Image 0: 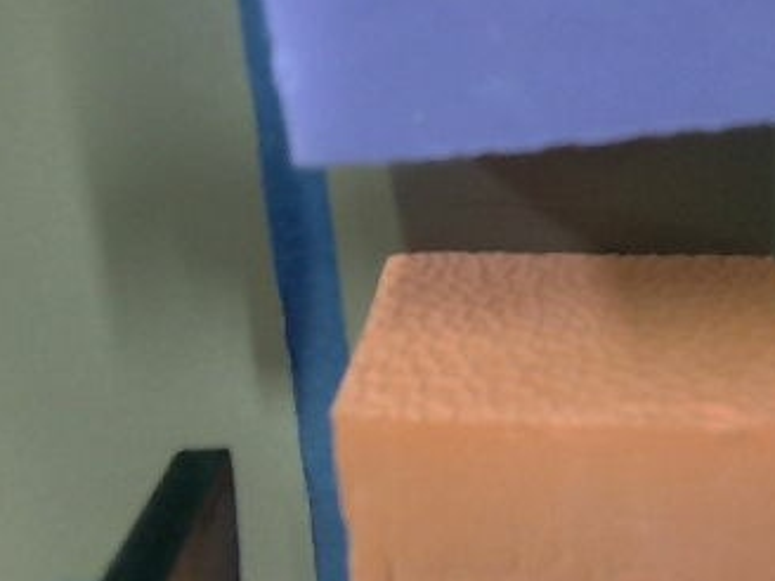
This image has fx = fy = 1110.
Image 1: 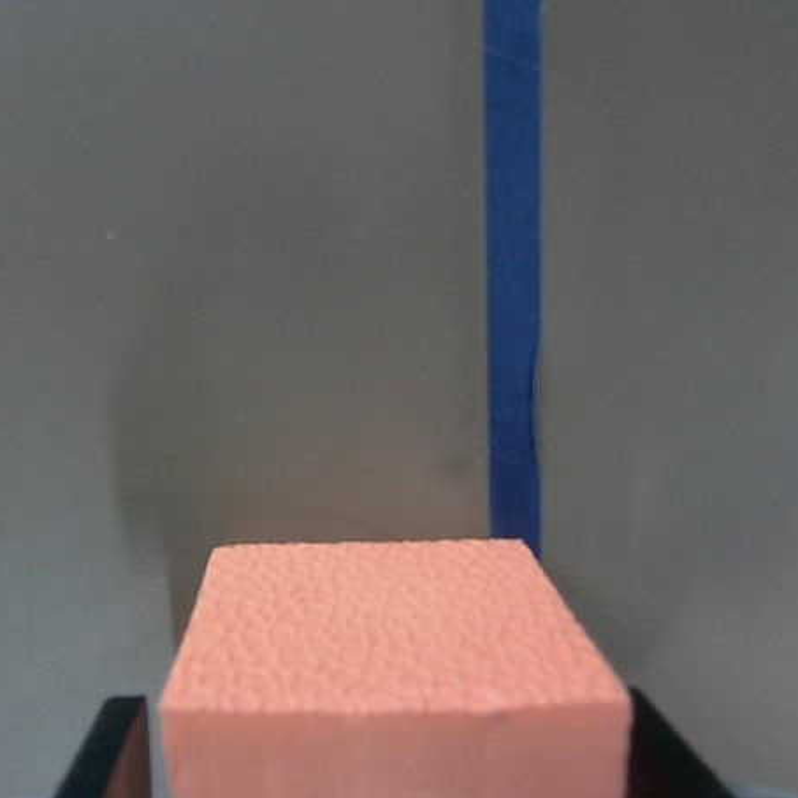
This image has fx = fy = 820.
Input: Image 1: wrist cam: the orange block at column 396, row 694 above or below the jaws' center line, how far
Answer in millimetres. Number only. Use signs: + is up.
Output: 29
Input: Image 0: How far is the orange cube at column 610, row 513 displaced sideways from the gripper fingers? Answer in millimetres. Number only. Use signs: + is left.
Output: -3
